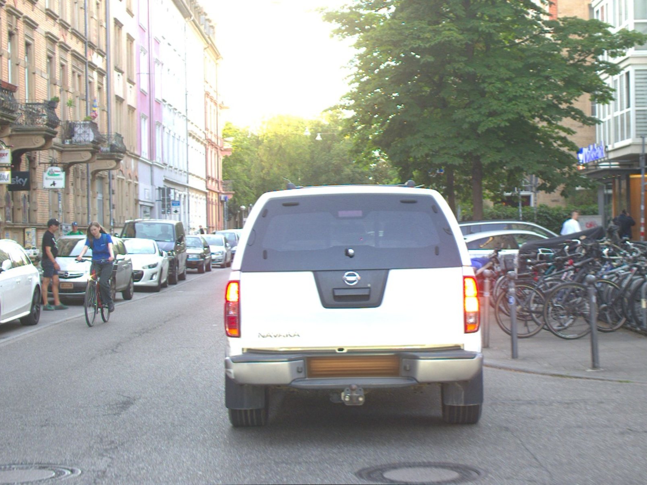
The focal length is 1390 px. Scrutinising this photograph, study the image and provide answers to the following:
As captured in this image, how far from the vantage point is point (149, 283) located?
36.2 meters

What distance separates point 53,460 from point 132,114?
53211 millimetres

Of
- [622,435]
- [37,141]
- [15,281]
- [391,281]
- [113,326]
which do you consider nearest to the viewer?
[391,281]

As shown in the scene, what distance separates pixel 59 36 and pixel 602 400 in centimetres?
3724

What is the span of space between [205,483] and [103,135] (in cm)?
4186

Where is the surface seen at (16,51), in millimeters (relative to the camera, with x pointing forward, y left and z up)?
(40296, 8932, 5530)

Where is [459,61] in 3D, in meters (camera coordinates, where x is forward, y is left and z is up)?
(34.76, -3.42, 4.51)

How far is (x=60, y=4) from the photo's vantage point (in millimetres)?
47902

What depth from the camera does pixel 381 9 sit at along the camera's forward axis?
3676cm

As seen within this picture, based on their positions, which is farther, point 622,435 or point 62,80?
point 62,80

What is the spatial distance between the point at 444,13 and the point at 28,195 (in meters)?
14.5

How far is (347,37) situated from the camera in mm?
37936

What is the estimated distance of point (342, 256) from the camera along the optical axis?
9114mm

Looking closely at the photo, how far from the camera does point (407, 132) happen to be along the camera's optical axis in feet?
120

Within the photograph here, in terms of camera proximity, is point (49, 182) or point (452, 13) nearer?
point (452, 13)

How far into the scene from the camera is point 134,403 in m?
12.3

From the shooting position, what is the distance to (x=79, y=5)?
50.3 metres

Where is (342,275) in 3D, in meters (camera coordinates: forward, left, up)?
(9.11, -0.13, -0.22)

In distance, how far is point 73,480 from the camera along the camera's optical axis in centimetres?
848

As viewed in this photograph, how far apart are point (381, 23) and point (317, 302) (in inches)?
1177

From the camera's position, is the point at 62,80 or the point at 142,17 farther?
the point at 142,17

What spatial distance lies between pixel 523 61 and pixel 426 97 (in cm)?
262

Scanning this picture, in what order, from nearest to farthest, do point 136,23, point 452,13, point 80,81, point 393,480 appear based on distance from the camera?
point 393,480
point 452,13
point 80,81
point 136,23
